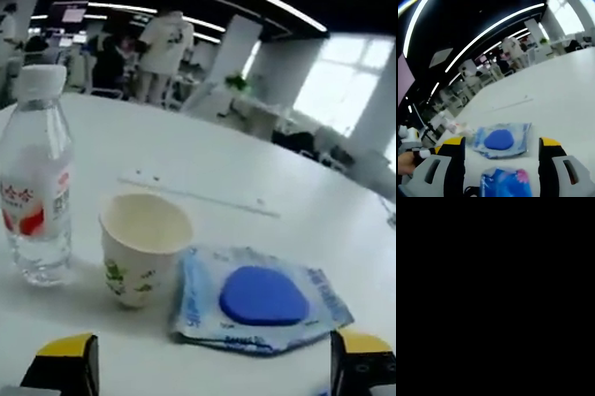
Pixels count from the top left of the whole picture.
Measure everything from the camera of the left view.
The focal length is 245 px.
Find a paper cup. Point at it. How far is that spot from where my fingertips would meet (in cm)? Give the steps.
Where the fingertips would meet: at (201, 328), depth ≈ 12.4 cm
Paper cup: at (143, 250), depth ≈ 15.2 cm
Forward = object depth − fingertip depth = 15.2 − 12.4 = 2.8 cm
Right of the fingertips ≈ -3.8 cm
Down from the fingertips ≈ -4.0 cm
Distance = √(forward² + right² + down²) = √(2.8² + (-3.8)² + (-4.0)²) = 6.2 cm
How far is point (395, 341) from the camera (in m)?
0.279
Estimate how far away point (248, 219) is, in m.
0.396
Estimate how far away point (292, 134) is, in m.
2.387
